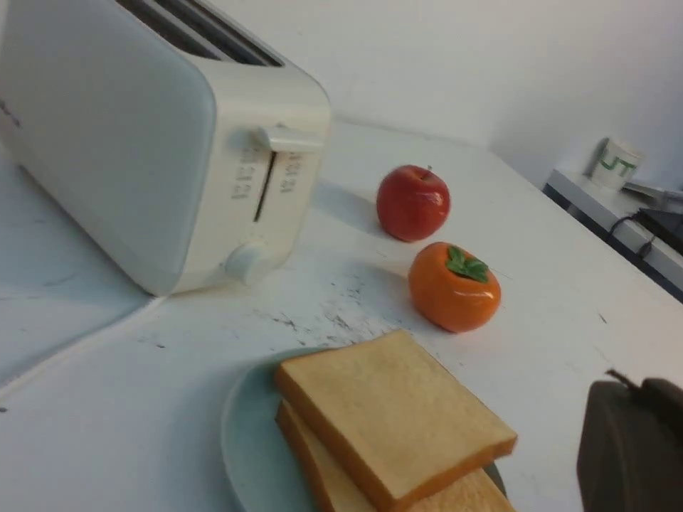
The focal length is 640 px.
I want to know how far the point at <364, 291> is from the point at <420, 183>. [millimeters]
149
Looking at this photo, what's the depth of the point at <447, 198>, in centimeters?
68.2
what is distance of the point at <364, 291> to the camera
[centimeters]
58.3
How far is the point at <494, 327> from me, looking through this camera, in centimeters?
62.9
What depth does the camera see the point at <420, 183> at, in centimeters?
66.6
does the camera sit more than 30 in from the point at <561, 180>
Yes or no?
Yes
